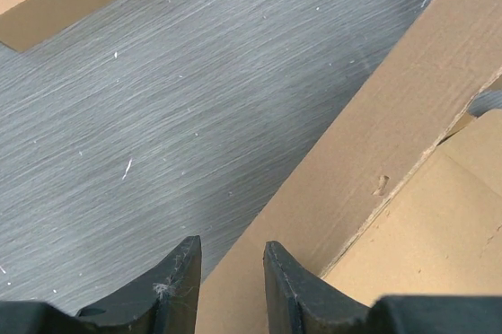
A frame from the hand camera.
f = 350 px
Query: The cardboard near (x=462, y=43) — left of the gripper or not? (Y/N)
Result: N
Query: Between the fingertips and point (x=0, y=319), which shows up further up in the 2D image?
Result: the fingertips
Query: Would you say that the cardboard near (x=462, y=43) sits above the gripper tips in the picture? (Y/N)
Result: Y
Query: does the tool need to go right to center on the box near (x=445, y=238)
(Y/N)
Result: Y
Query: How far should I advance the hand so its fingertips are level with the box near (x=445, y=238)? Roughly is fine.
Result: 11cm
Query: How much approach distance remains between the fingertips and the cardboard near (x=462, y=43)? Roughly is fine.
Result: 7cm
